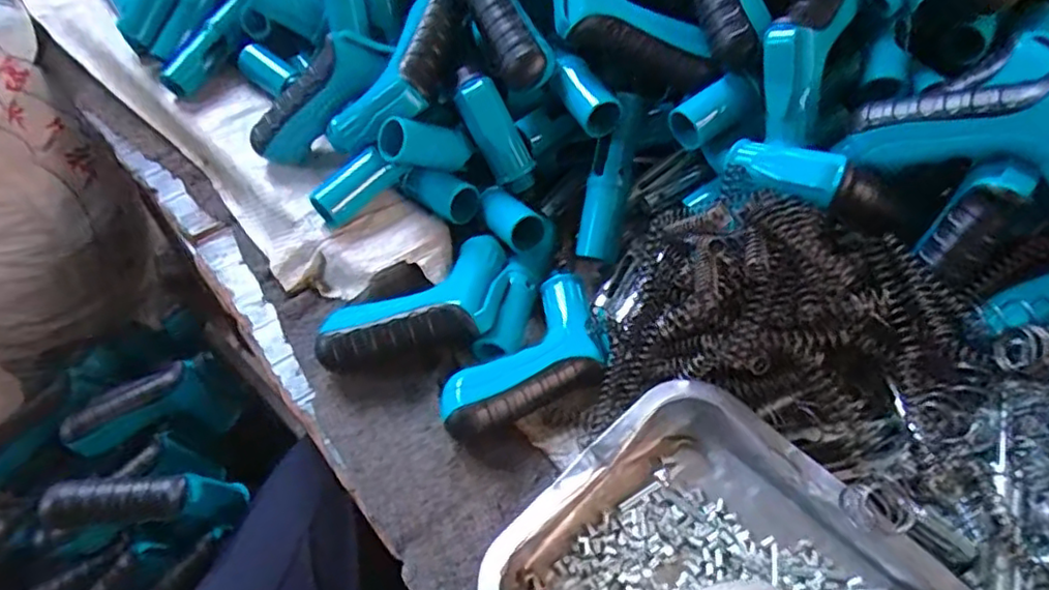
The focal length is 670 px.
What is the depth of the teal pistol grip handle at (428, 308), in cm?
44.9
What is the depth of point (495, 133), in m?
0.47
